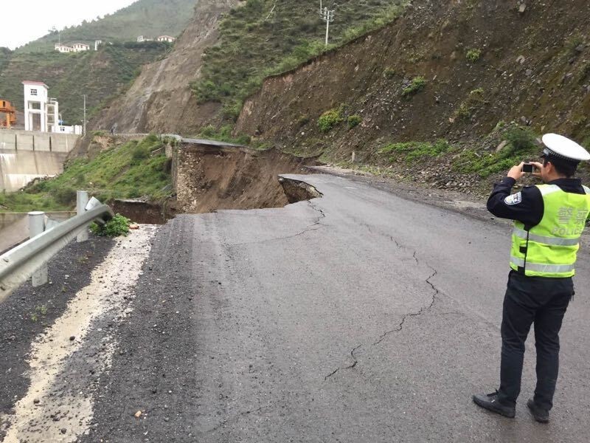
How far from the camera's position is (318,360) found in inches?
133

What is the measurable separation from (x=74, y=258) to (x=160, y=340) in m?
2.34

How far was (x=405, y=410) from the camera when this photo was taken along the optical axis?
2.83m

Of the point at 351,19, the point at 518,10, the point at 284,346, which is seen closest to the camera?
the point at 284,346

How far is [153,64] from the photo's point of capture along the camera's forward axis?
69062mm

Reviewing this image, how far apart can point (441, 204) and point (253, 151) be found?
18.6 meters

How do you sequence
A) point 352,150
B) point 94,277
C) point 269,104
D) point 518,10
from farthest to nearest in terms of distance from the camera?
1. point 269,104
2. point 352,150
3. point 518,10
4. point 94,277

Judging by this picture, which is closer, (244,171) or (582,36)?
(582,36)

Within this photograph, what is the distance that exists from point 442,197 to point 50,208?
3277cm

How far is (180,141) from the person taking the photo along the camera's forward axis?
99.3ft

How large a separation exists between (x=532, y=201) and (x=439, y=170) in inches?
530

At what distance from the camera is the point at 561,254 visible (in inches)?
113

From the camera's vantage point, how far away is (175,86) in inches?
2291

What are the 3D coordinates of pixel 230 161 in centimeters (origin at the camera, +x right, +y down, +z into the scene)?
(-402, -374, 2870)

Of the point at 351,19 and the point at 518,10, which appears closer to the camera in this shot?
the point at 518,10

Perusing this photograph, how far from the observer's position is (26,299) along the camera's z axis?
3904 millimetres

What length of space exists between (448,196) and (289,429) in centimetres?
1139

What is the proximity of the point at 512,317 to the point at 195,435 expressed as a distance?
81.2 inches

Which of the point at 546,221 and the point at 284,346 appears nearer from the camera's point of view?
the point at 546,221

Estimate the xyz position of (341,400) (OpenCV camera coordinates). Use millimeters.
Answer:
(289, 1119, 2885)

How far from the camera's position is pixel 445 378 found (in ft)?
10.6

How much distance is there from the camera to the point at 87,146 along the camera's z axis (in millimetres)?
60312

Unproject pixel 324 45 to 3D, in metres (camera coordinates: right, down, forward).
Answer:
(2.28, -13.43, 35.19)
